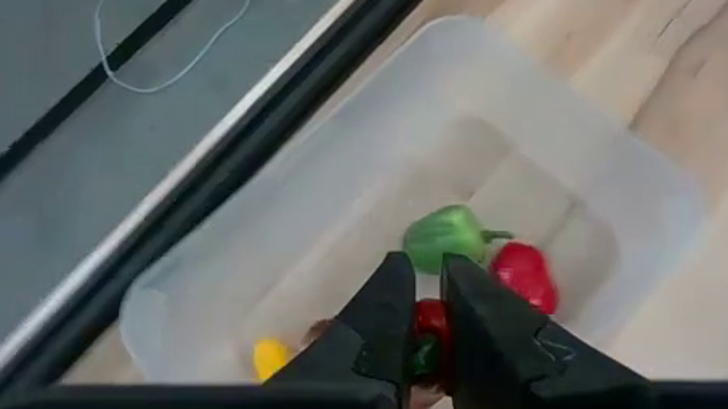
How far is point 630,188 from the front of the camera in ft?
0.77

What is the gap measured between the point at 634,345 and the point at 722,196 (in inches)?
3.08

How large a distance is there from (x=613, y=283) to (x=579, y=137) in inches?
2.79

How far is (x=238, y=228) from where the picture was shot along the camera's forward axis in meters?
0.23

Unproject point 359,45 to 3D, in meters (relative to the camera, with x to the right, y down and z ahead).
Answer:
(-0.002, -0.085, 0.277)

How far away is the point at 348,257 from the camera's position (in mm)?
254

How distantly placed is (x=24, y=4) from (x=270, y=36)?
0.88 metres

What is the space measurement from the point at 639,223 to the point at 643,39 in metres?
0.10

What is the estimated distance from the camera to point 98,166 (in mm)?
1350

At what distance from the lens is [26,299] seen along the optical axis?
128.0 cm

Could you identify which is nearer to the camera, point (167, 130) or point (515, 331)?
point (515, 331)

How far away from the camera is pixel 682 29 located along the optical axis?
251 millimetres

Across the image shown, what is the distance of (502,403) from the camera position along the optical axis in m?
0.06

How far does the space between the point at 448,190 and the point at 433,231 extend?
3.9cm

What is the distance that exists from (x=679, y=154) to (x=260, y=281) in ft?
0.67

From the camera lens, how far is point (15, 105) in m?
1.49

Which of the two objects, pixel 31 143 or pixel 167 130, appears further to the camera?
pixel 31 143

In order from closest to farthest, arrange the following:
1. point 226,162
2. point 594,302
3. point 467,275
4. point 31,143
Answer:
point 467,275
point 594,302
point 226,162
point 31,143

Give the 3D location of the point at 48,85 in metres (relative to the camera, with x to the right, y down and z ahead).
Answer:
(-0.897, -0.338, 1.484)

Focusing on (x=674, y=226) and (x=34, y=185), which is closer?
(x=674, y=226)

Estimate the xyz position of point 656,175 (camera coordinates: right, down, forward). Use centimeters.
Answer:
(13.5, -1.3, 23.3)

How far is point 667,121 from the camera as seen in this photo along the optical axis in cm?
24.0

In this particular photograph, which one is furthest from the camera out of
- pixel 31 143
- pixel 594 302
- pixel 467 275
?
pixel 31 143
